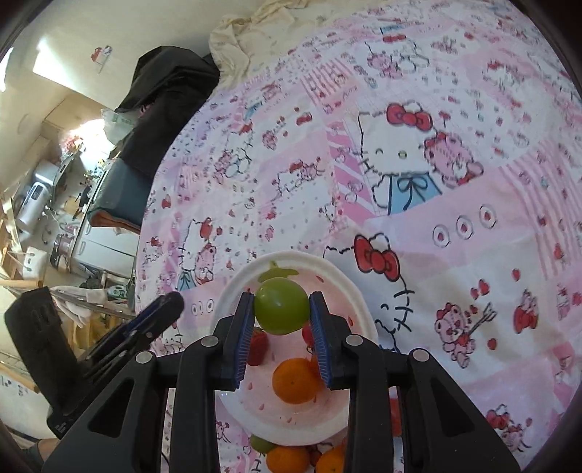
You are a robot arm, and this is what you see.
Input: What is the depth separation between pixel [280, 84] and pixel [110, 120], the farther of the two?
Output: About 0.344 m.
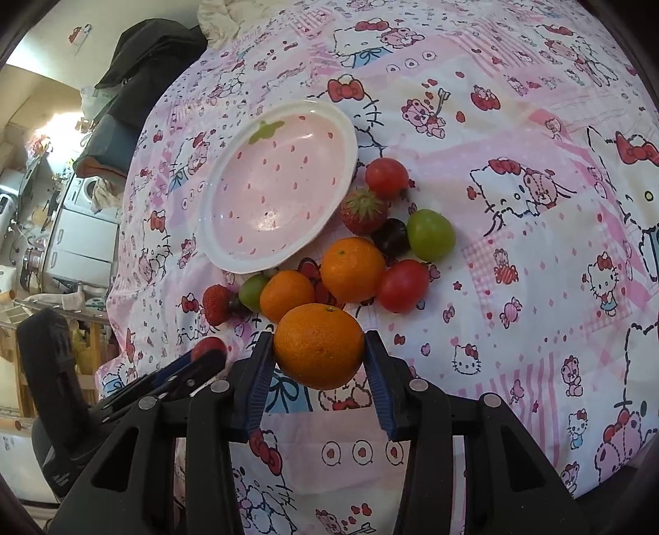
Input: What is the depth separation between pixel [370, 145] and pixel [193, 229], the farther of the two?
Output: About 0.105 m.
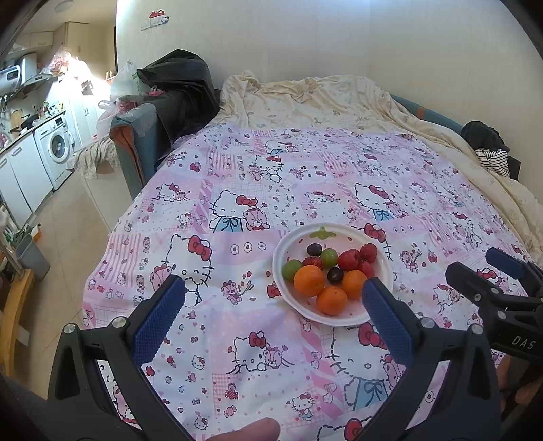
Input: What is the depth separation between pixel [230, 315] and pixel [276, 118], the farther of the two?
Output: About 0.762 m.
